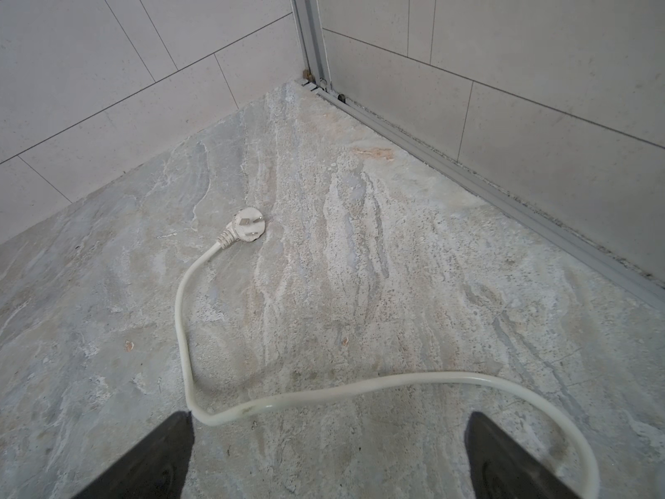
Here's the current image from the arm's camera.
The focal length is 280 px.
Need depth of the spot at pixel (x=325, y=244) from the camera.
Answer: 10.7 in
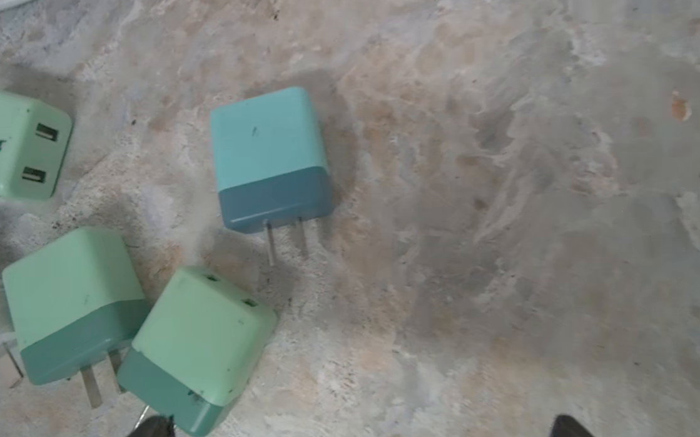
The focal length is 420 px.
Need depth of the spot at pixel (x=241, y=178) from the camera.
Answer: 6.2 in
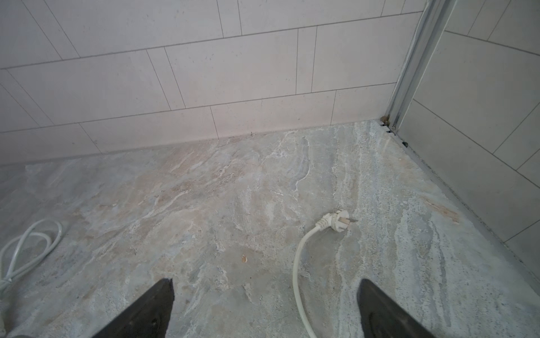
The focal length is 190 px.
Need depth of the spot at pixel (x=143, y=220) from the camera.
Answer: 13.4 in
